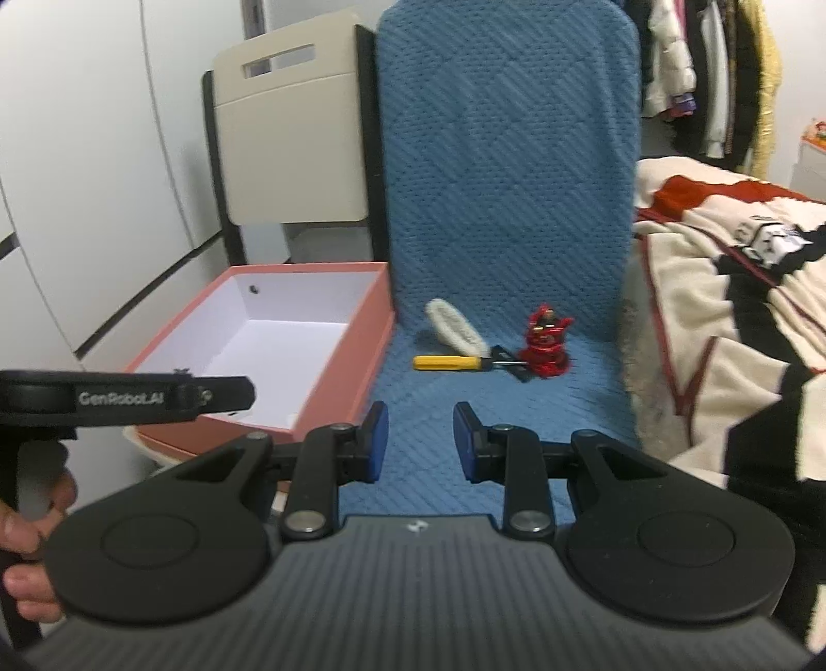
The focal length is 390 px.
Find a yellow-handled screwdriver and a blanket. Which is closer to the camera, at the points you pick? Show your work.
Yellow-handled screwdriver: at (419, 362), depth ≈ 54.4 cm
Blanket: at (732, 250), depth ≈ 36.4 cm
Depths: 36.4 < 54.4
Answer: blanket
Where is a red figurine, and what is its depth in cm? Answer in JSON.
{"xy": [546, 355], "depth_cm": 49.9}
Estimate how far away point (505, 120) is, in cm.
44.7
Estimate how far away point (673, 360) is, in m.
0.345
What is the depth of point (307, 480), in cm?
7.0
